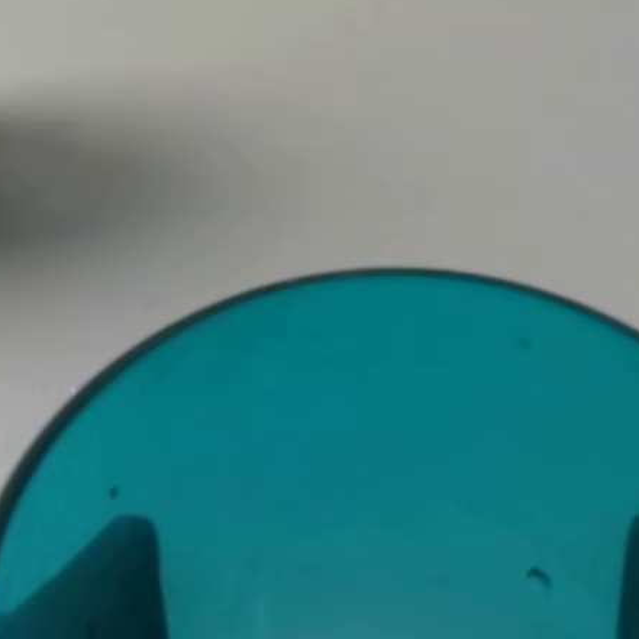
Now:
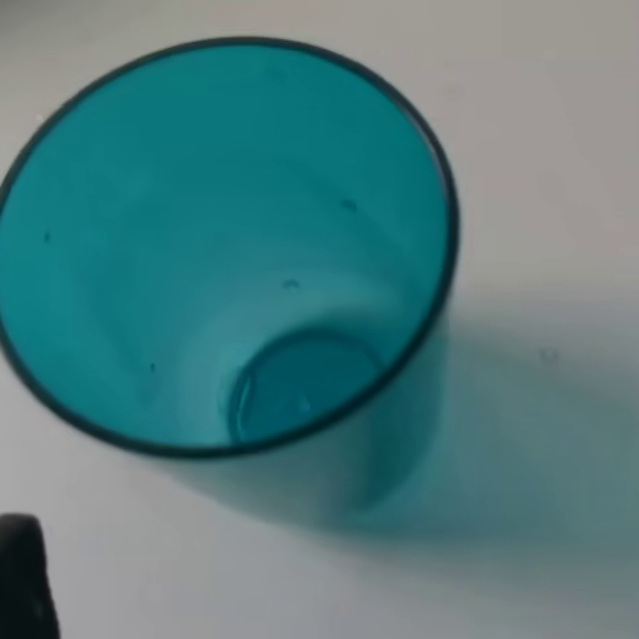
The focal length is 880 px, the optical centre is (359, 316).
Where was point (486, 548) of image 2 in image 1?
out of view
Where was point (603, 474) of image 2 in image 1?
out of view
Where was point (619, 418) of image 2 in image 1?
out of view
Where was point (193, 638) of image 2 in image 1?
out of view
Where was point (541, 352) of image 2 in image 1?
out of view
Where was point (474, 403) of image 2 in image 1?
out of view
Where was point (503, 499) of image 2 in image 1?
out of view
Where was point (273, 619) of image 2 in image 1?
out of view
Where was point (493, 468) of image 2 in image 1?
out of view
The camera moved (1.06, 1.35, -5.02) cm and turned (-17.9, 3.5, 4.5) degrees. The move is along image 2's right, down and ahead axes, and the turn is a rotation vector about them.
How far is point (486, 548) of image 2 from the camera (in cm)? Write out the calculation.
Match in image 1: out of view, so can't triangulate
Estimated depth ≈ 21.1 cm
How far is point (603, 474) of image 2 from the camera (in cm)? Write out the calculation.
Match in image 1: out of view, so can't triangulate
Estimated depth ≈ 21.4 cm
